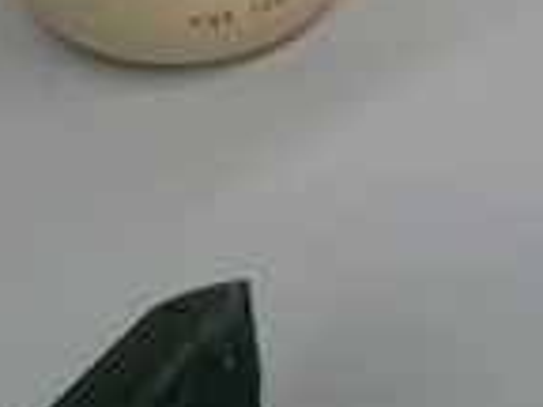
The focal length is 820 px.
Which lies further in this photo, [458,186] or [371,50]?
[371,50]

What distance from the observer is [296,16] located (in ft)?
0.840

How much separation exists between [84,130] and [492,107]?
11.8cm

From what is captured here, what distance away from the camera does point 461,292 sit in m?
0.202

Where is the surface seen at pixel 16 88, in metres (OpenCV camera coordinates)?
(-0.072, -0.033, 0.271)

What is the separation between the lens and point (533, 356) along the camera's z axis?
188mm

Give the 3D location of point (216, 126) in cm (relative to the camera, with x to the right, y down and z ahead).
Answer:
(-1.4, -2.2, 25.1)

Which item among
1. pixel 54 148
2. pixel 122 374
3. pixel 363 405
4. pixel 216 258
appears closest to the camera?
pixel 122 374

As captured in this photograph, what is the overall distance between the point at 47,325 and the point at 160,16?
0.295ft

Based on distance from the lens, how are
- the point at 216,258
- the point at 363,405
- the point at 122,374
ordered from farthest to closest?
the point at 216,258 > the point at 363,405 > the point at 122,374

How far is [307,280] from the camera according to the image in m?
0.211

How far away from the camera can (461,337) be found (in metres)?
0.194

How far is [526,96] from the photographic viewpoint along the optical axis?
0.245 metres

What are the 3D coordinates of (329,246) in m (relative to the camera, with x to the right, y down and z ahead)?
(0.016, 0.011, 0.217)

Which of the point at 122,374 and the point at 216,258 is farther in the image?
the point at 216,258

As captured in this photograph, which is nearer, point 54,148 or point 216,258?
point 216,258

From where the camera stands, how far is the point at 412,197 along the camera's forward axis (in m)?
0.224

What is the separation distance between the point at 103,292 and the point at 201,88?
0.075m

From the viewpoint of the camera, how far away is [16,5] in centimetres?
29.7

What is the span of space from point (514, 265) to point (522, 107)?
0.196ft

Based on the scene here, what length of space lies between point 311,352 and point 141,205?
0.219ft

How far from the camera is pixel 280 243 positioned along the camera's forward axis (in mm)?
221
